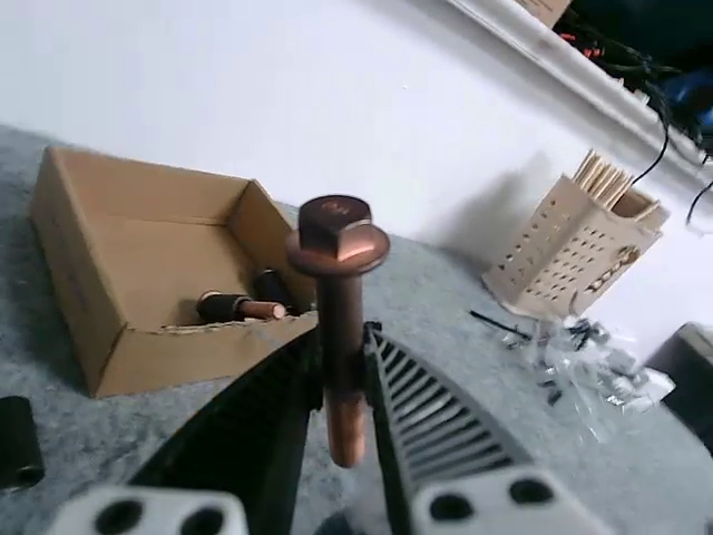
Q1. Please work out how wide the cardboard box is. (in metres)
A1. 0.159 m

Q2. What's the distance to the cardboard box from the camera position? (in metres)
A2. 0.252 m

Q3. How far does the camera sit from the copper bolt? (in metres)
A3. 0.108 m

